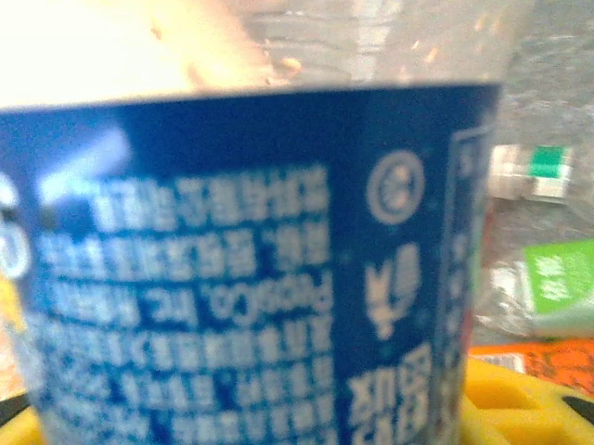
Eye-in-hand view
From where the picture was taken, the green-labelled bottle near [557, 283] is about 8 inches away.
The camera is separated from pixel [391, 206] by 2 inches.
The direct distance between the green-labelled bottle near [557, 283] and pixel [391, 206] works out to 8 inches.
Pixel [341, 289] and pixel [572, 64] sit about 14 inches from each other.
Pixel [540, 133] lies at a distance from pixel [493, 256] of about 4 inches.
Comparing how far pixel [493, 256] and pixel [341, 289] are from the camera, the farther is pixel [493, 256].
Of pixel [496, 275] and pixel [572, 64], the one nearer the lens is pixel [496, 275].
